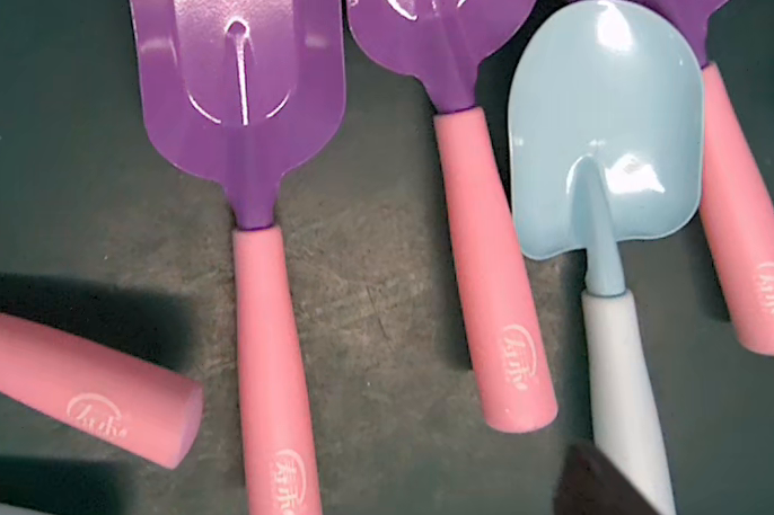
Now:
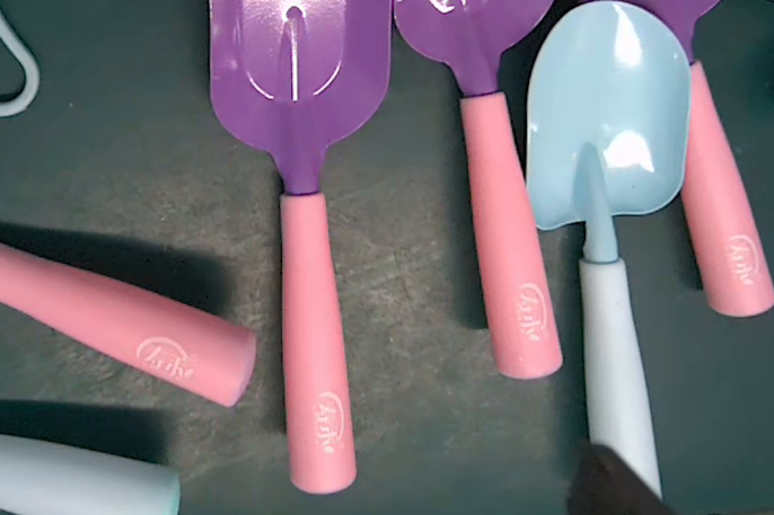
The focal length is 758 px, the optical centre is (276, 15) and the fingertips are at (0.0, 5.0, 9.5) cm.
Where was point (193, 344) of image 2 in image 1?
[128, 400]
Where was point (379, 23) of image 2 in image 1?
[331, 36]
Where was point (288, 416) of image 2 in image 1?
[246, 474]
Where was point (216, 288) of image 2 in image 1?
[168, 332]
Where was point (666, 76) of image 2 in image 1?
[672, 81]
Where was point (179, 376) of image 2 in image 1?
[114, 436]
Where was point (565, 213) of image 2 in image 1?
[562, 240]
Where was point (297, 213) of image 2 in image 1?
[249, 250]
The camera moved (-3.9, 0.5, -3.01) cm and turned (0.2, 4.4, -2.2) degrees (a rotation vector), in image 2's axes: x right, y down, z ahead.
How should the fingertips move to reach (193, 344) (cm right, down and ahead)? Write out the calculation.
Match in image 1: (128, 400)
Lens distortion: small
Corrected for the turn = (128, 400) rotated by (-0.2, -4.4, 2.2) degrees = (51, 403)
Disparity in x = 51 - 193 = -142 px
Pixels from centre = 51 - 276 = -225 px
Depth = (focal length × move right - pixels from centre × move ahead) / disparity = (758 × (-3.9) - (-225) × (-3.01)) / (-142) = (-2956.2 - 677.25) / (-142) = -3633.45 / (-142) = 25.6 cm
Right of the camera ≈ -2.8 cm
Down from the camera ≈ 10.4 cm
From the fingertips = (right, down, depth) - fingertips = (-2.8, 10.4, 25.6) - (0.0, 5.0, 9.5) = (-2.8, 5.4, 16.1) cm
Between the fingers? no
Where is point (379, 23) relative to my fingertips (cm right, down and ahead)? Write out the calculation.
Match in image 1: (331, 36)
Lens distortion: small
Corrected for the turn = (331, 36) rotated by (-0.2, -4.4, 2.2) degrees = (272, 40)
Disparity in x = 272 - 379 = -107 px
Pixels from centre = 272 - 276 = -4 px
Depth = (focal length × move right - pixels from centre × move ahead) / disparity = (758 × (-3.9) - (-4) × (-3.01)) / (-107) = (-2956.2 - 12.04) / (-107) = -2968.24 / (-107) = 27.7 cm
Right of the camera = (x - centre x) × depth / focal length = (379 - 276) × 27.7 / 758 = 3.8 cm
Down from the camera = (y - centre y) × depth / focal length = (23 - 15) × 27.7 / 758 = 0.3 cm
From the fingertips = (right, down, depth) - fingertips = (3.8, 0.3, 27.7) - (0.0, 5.0, 9.5) = (3.8, -4.7, 18.2) cm
Between the fingers? no
